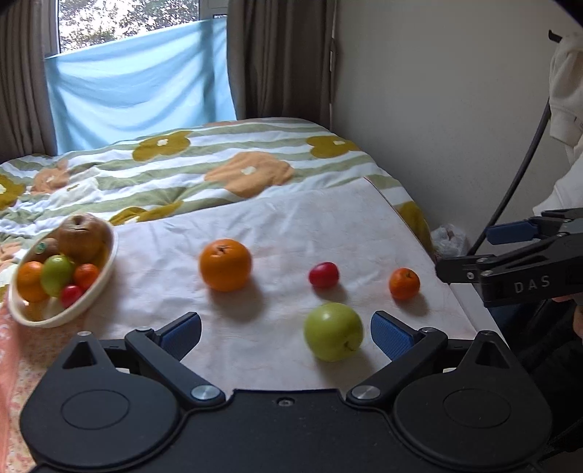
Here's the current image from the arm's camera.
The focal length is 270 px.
[request] Please compute the straight-line distance between the spot at (230,387) and the spot at (406,400). Use m. Leave out the unit.
[reply] 0.203
[request] Please tell me whether the spot at (166,79) or the spot at (406,400) is farther from the camera.
[reply] spot at (166,79)
[request] How far is the spot at (163,284) from me, looking through this camera, in m? Leave out the unit.
[reply] 0.301
[request] What distance is the spot at (137,259) from the camera at, in m? Leave out the unit.
[reply] 0.325
[request] How far from the camera would you say the spot at (310,139) is, in m? Leave out the unit.
[reply] 1.088
[request] is the spot at (380,280) nearer to camera compared to the spot at (230,387)
(Y/N)
[reply] N.
